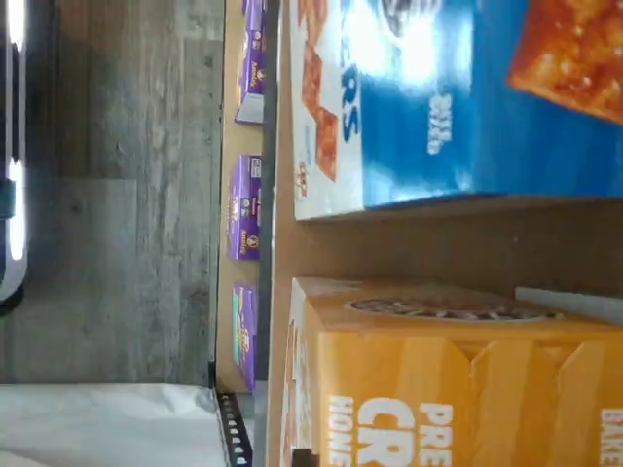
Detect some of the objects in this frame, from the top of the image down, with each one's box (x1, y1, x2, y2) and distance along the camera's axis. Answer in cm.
1. blue cracker box: [289, 0, 623, 219]; 16.5 cm
2. purple box: [235, 0, 266, 124]; 77.4 cm
3. purple box: [227, 155, 261, 260]; 76.8 cm
4. purple box: [233, 283, 257, 391]; 82.3 cm
5. white sheet: [0, 385, 225, 467]; 93.4 cm

